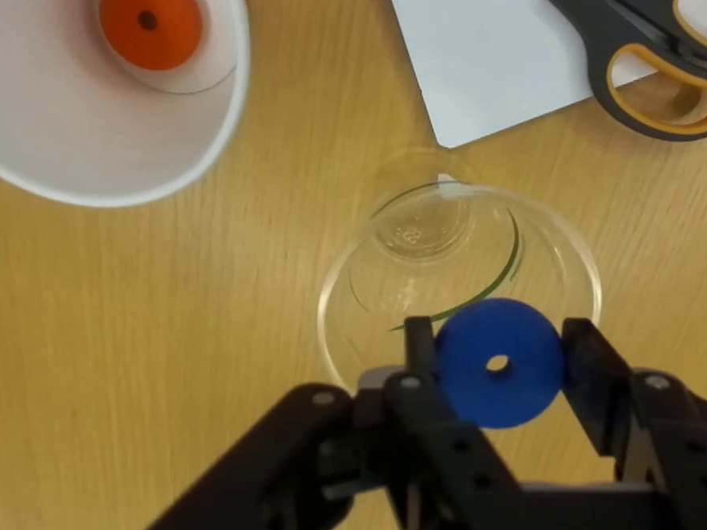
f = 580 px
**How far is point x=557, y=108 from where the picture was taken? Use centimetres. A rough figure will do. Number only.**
26

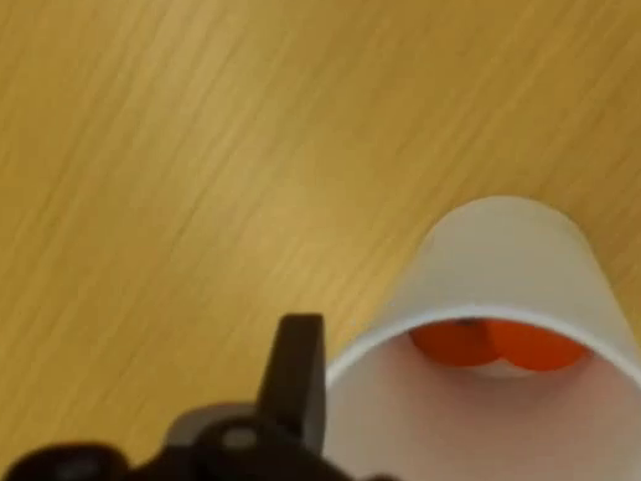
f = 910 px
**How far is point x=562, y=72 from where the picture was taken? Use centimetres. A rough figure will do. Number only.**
26

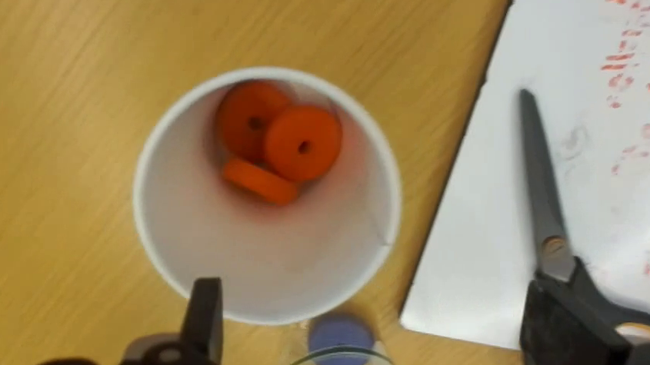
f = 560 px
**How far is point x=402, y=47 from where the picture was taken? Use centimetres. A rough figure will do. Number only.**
27

